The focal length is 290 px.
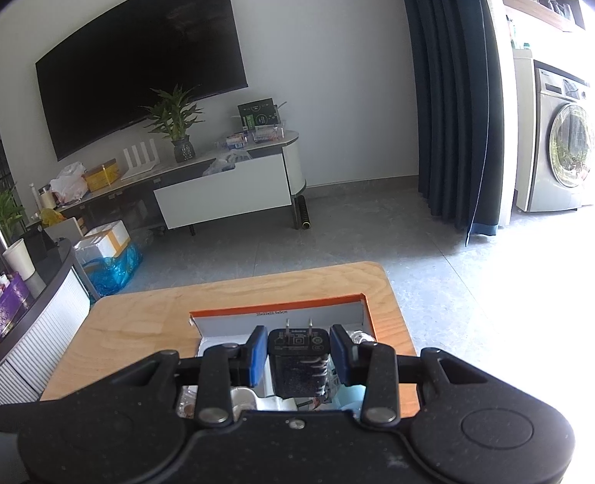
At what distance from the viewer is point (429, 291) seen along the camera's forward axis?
0.88 m

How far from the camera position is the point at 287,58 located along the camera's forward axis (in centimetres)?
123.9

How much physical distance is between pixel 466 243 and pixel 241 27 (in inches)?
57.95

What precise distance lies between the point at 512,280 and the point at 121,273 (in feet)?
5.47

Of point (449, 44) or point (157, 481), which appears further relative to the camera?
point (449, 44)

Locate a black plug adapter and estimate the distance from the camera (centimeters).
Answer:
(298, 363), 12.3 centimeters

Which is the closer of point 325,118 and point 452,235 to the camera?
point 452,235

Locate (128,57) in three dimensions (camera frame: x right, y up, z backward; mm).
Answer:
(-894, 1009, -1091)

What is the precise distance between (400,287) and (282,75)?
1.15 meters

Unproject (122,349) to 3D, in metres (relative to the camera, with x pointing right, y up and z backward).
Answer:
(-0.271, -0.160, -0.359)

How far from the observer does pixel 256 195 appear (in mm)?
1168

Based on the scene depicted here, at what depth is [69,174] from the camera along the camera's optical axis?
3.997ft

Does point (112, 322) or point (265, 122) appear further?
point (265, 122)

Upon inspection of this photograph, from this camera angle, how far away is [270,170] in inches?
43.93

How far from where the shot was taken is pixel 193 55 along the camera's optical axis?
3.738 ft

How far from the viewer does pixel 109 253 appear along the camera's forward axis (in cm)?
113.9

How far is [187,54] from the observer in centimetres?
113.1

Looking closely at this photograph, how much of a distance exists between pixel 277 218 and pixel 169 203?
0.58 metres
